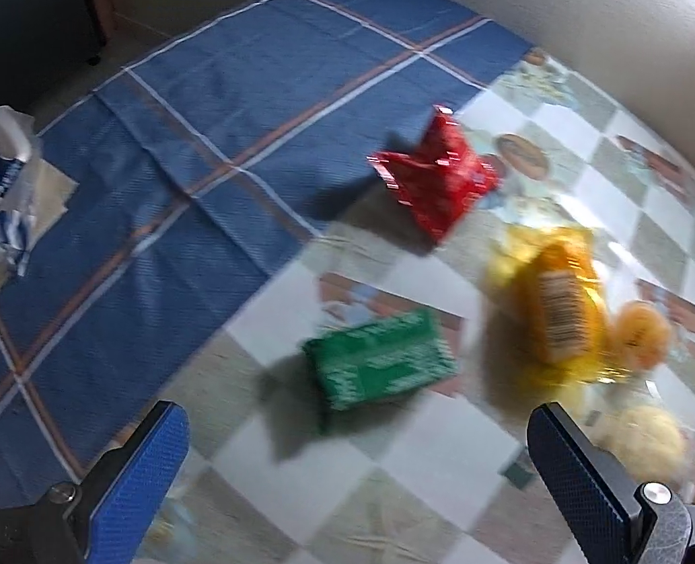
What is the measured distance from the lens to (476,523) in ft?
0.628

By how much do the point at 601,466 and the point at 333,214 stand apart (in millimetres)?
222

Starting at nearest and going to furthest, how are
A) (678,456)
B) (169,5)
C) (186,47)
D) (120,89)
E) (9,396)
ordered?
(678,456), (9,396), (120,89), (186,47), (169,5)

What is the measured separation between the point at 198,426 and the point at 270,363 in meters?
0.054

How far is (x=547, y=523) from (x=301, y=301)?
0.654 feet

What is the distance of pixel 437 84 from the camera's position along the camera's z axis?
13.15 inches

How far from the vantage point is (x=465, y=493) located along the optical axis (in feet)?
0.652

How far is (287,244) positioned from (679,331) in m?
0.307

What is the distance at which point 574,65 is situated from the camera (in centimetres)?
37.3

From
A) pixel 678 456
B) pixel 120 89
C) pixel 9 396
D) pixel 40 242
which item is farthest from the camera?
pixel 120 89

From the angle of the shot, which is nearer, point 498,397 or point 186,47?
point 498,397

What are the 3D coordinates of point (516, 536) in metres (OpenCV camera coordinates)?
(0.095, 0.144, 0.188)

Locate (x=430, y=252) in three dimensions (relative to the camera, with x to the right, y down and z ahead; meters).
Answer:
(0.053, -0.019, 0.259)

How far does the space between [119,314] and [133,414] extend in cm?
6.3

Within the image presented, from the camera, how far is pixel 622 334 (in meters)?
0.231

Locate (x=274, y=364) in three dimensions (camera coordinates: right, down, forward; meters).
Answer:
(-0.040, 0.045, 0.223)

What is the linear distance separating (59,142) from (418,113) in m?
0.311

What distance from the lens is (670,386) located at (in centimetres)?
23.0

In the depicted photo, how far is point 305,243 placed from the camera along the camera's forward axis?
25.6 cm

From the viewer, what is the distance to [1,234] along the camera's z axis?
7.91 inches

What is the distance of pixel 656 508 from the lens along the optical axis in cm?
5.5

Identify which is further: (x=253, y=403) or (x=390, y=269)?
(x=390, y=269)

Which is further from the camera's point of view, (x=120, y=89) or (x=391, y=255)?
(x=120, y=89)
